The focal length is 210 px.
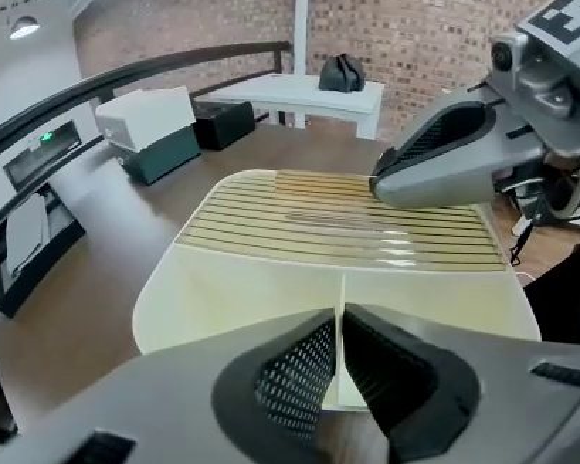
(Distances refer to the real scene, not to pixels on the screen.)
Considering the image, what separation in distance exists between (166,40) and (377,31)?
2.606 m

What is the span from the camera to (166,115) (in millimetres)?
375

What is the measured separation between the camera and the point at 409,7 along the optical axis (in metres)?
0.871

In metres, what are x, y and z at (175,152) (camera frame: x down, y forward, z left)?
(-0.161, 0.438, 0.255)

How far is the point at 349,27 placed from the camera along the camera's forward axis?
3.903 feet

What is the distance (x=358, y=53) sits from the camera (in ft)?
4.313

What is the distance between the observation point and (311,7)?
1.184 metres

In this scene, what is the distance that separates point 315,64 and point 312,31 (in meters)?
0.288

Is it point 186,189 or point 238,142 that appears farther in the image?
point 238,142

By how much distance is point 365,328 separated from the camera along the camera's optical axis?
0.288 ft

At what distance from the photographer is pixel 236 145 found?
51.0 cm

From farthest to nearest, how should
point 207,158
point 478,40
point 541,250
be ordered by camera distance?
point 541,250, point 478,40, point 207,158

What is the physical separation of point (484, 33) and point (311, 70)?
58.75 inches

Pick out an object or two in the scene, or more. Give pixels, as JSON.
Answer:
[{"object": "lid", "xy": [332, 219]}]

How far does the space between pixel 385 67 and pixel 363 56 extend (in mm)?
205

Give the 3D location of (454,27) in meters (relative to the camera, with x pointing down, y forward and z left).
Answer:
(-1.471, 0.807, -1.114)

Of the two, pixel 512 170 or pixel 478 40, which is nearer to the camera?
pixel 512 170

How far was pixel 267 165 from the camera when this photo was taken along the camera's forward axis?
437 millimetres
